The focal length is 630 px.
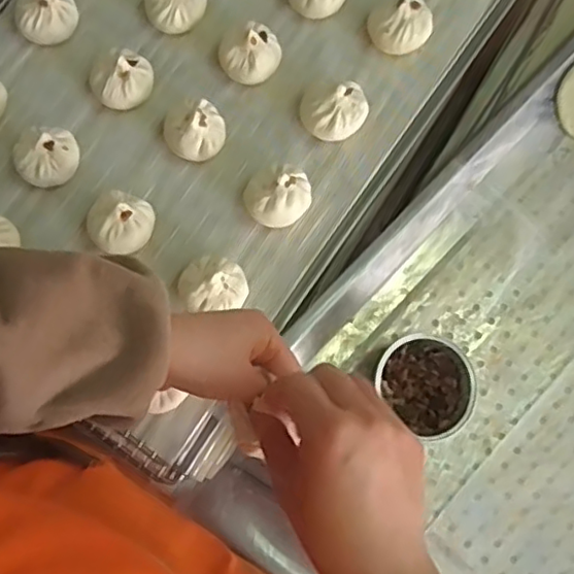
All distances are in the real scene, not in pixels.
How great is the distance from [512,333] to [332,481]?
31.4 cm

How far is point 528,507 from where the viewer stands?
55.4 centimetres

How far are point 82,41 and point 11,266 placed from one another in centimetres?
34.1

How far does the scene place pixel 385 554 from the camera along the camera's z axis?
0.318m

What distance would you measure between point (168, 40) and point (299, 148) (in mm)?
164

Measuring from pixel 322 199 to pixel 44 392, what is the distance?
0.322 metres

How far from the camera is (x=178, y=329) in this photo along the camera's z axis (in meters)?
0.359

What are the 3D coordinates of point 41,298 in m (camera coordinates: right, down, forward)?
(-0.123, 0.006, 0.296)

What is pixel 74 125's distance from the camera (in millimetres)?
548

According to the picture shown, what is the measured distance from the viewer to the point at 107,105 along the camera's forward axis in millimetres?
539

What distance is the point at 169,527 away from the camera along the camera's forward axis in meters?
0.433

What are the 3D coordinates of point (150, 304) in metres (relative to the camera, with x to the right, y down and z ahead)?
(-0.074, 0.009, 0.328)

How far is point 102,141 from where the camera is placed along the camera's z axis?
55.1cm

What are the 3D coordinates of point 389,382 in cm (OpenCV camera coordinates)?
(8.0, 7.9, 54.2)

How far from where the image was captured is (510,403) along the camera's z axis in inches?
22.31

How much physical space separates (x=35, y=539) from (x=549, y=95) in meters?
0.561

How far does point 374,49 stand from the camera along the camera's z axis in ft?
1.954

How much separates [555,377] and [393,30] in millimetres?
329
